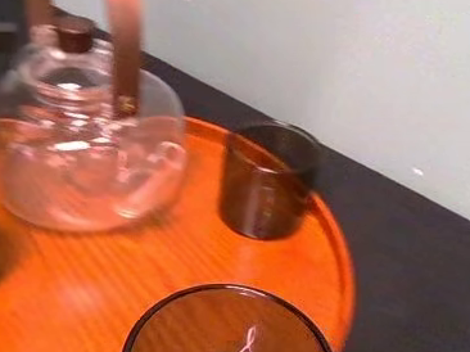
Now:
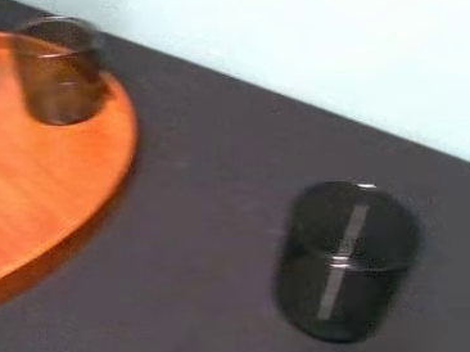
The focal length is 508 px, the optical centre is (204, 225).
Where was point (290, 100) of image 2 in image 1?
out of view
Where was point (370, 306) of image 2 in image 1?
out of view
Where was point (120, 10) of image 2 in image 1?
[309, 107]
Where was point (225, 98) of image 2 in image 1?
[433, 230]
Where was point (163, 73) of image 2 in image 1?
[358, 187]
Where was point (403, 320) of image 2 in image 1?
out of view
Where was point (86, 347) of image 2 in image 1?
out of view
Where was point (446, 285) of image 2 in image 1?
out of view
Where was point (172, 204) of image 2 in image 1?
out of view
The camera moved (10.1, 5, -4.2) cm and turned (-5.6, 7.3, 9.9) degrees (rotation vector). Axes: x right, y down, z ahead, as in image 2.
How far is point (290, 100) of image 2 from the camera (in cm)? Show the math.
In image 1: out of view, so can't triangulate
Estimated depth ≈ 44.5 cm
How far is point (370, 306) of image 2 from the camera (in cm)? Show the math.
In image 1: out of view, so can't triangulate
Estimated depth ≈ 24.5 cm
